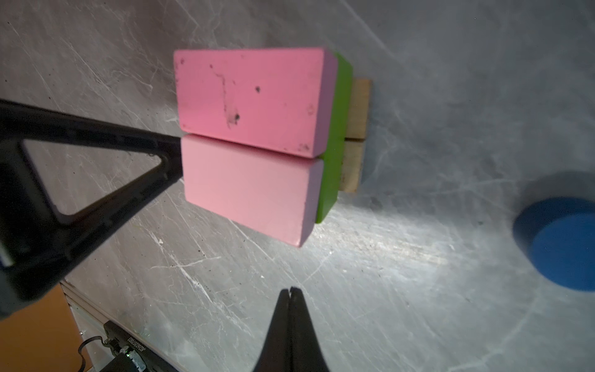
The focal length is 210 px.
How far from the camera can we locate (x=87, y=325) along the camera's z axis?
0.484 metres

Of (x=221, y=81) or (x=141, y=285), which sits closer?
(x=221, y=81)

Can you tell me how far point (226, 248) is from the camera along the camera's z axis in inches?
7.40

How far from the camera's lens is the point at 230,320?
0.215 metres

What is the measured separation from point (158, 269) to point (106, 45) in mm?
227

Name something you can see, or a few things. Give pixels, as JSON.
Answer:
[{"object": "blue cylinder", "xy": [563, 245]}]

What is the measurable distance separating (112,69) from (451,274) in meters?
0.302

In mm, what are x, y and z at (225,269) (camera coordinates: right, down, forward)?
(-61, 78, 196)

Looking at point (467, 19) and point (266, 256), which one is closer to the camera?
point (467, 19)

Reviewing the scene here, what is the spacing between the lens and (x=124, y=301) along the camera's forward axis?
33.6cm

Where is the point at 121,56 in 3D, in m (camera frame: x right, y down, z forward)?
(-0.150, -0.102, 0.184)

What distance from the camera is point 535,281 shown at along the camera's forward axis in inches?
3.78

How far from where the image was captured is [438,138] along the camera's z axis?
98mm

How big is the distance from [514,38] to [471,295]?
0.112 m

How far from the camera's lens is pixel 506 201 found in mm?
93

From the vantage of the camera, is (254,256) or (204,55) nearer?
(204,55)

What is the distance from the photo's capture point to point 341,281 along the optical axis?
142 mm

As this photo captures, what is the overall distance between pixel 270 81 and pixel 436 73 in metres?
0.078
